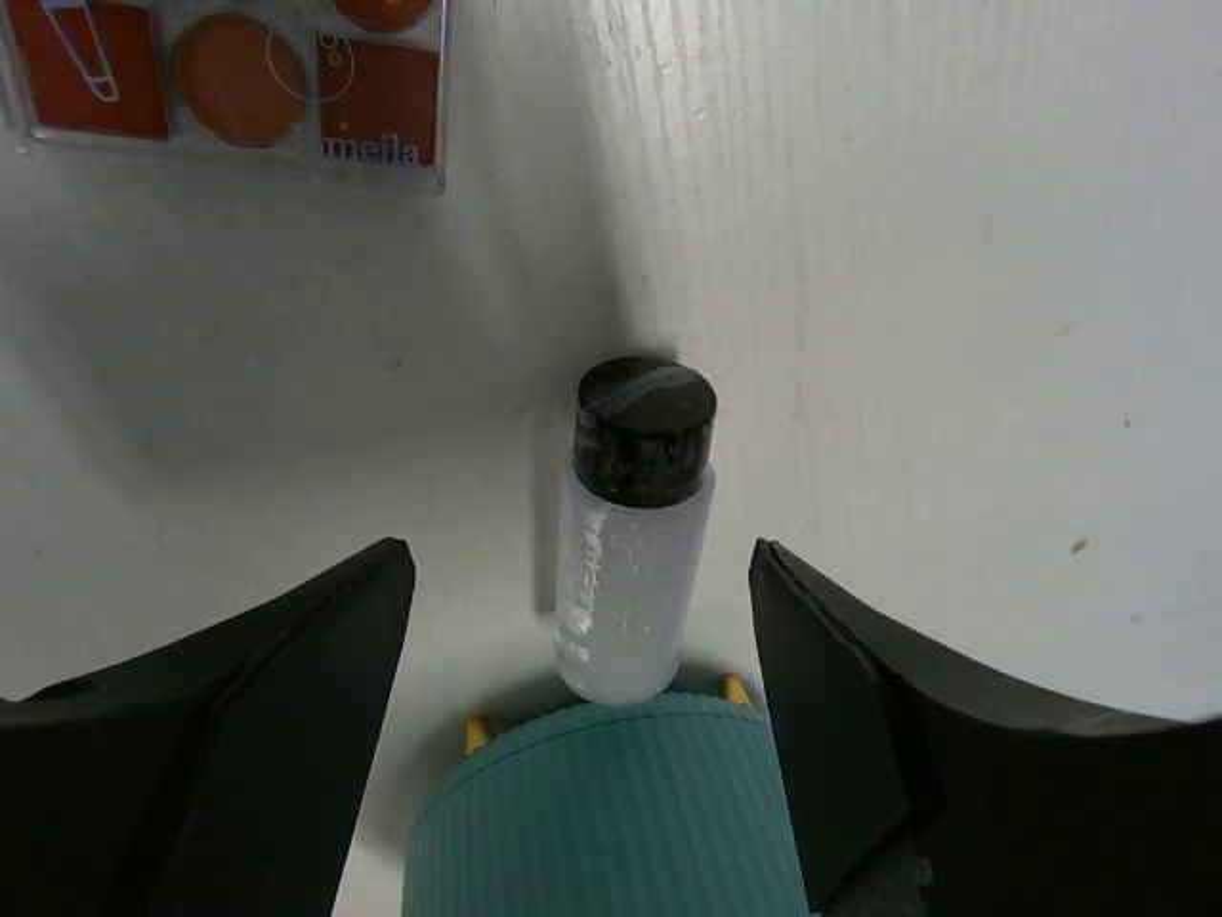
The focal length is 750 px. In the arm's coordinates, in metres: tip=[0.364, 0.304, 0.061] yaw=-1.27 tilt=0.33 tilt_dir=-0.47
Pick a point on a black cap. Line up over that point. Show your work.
Black cap: pixel (646, 409)
Spot straight below the gripper: (558, 477)
Offset right in the image ≈ 0.018 m
Offset up in the image ≈ 0.021 m
Image right, in the arm's axes = (cos(yaw), sin(yaw)) = (cos(-1.27), sin(-1.27)) = (0.296, -0.955)
Image up, in the arm's axes = (-sin(yaw), cos(yaw)) = (0.955, 0.296)
Move = offset right · image right + offset up · image up = 0.018 · (0.296, -0.955) + 0.021 · (0.955, 0.296) = (0.025, -0.011) m
Goal = tip + move = (0.364, 0.304) + (0.025, -0.011) = (0.389, 0.293) m
Distance to move = √(0.025² + (-0.011)²) = 0.027 m
Lined up already (within 0.02 m)? 0.027 ≥ 0.02, so no
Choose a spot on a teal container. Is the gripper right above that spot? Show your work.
Teal container: pixel (600, 810)
Spot straight below the gripper: (558, 477)
Offset right in the image ≈ 0.003 m
Offset up in the image ≈ -0.093 m
Image right, in the arm's axes = (cos(yaw), sin(yaw)) = (cos(-1.27), sin(-1.27)) = (0.296, -0.955)
Image up, in the arm's axes = (-sin(yaw), cos(yaw)) = (0.955, 0.296)
Move = offset right · image right + offset up · image up = 0.003 · (0.296, -0.955) + (-0.093) · (0.955, 0.296) = (-0.088, -0.030) m
Goal = tip + move = (0.364, 0.304) + (-0.088, -0.030) = (0.276, 0.274) m
Distance to move = √((-0.088)² + (-0.030)²) = 0.093 m
Lined up (within 0.02 m)? 0.093 ≥ 0.02, so no
